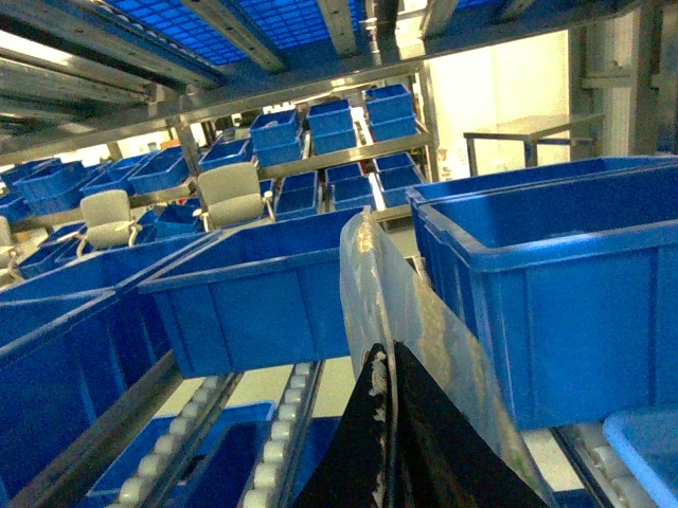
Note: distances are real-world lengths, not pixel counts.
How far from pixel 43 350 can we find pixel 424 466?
1.827 feet

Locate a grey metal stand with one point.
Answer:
(519, 131)

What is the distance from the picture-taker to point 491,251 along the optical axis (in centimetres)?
33.4

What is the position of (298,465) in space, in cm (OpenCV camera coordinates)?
(-6.2, 23.7, 49.2)

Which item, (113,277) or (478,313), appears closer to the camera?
(478,313)

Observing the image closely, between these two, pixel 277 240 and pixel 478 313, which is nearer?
pixel 478 313

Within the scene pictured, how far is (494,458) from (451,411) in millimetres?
11

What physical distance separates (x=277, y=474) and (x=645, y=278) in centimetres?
37.8

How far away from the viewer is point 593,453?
364mm

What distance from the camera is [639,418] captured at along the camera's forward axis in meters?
0.353

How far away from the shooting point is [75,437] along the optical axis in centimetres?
52.3

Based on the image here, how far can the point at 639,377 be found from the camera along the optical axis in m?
0.361

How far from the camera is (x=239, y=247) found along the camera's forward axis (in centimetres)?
97.1

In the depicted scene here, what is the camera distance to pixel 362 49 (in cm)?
84.6

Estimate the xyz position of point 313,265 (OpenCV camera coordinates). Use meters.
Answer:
(-0.054, 0.004, 0.599)

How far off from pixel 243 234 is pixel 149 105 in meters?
0.332

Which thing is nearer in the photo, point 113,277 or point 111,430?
point 111,430

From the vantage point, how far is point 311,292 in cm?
61.3
